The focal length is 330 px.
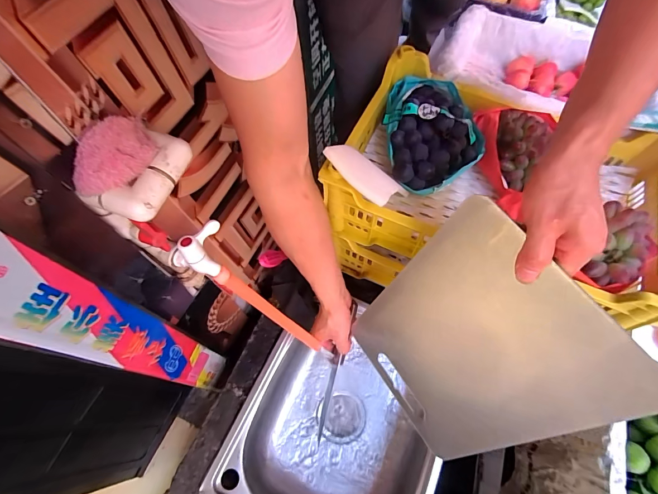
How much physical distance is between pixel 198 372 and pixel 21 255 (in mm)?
406

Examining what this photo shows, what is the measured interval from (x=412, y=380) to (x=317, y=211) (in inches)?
11.09

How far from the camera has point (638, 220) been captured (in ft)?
1.35

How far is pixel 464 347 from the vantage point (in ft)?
1.36

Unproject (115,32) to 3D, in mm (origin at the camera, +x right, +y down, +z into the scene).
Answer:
(-190, -191, 306)

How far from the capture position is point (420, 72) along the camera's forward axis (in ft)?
1.82

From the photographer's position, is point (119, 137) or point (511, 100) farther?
point (511, 100)

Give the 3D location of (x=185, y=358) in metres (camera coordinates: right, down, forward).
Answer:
(-0.233, 0.181, 0.544)

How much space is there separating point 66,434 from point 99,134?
607 millimetres

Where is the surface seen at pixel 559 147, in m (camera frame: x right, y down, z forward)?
(0.194, -0.083, 0.274)

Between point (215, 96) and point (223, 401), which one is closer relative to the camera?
point (215, 96)

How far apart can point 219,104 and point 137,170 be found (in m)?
0.18

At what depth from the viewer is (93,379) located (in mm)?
635

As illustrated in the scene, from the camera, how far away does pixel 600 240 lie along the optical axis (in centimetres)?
26.2

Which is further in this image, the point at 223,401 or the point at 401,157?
the point at 223,401

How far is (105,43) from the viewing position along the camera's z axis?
0.990 ft

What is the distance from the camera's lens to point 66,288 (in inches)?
12.13

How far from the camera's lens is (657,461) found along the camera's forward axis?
0.47 m

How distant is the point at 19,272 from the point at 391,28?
60.3 cm

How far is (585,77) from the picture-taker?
0.29 metres

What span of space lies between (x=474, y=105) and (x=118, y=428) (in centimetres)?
94.9

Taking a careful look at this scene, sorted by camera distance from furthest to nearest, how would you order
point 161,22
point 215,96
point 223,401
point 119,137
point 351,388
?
point 351,388 → point 223,401 → point 215,96 → point 161,22 → point 119,137

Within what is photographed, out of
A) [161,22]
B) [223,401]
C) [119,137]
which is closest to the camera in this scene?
[119,137]
